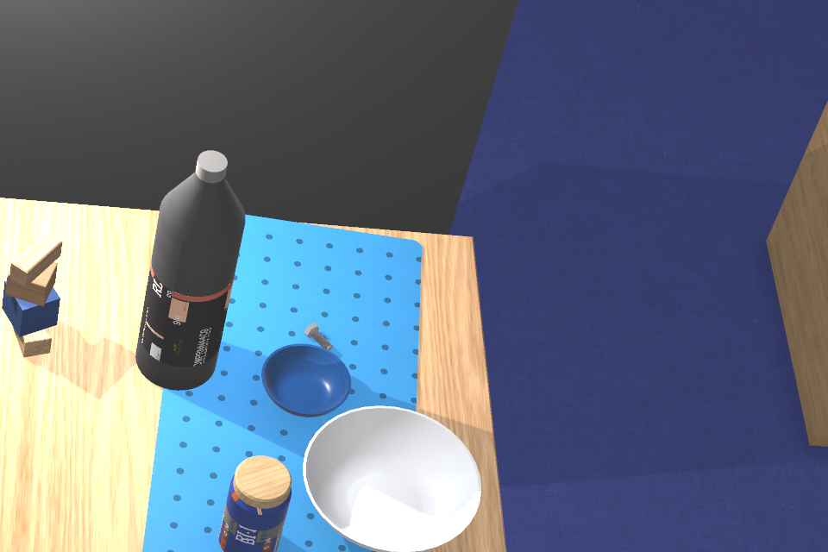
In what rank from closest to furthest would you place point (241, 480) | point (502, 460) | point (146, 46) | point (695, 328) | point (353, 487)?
1. point (241, 480)
2. point (353, 487)
3. point (146, 46)
4. point (502, 460)
5. point (695, 328)

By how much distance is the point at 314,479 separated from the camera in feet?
8.387

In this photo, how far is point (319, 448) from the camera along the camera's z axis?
2574mm

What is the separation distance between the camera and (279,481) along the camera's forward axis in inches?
96.03

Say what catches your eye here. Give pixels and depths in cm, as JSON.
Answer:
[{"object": "block", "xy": [35, 259], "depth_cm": 255.6}, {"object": "bolt", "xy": [317, 336], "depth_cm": 271.0}]

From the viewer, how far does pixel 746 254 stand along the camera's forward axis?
3956 millimetres

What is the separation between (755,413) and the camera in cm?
373.2

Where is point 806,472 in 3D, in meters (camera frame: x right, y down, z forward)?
(0.589, 0.294, 3.674)

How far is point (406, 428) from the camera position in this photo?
2619 mm

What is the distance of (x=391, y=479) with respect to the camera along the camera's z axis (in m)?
2.606

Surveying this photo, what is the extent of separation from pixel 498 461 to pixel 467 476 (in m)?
0.993

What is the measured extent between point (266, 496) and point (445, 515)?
0.777 ft

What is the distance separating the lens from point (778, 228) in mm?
3926

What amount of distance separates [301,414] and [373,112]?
0.455m

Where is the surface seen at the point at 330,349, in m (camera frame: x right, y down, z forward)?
(-0.092, 0.082, 2.709)

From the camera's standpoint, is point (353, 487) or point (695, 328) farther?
point (695, 328)

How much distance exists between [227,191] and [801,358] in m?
1.540

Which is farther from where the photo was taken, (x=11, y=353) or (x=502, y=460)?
(x=502, y=460)
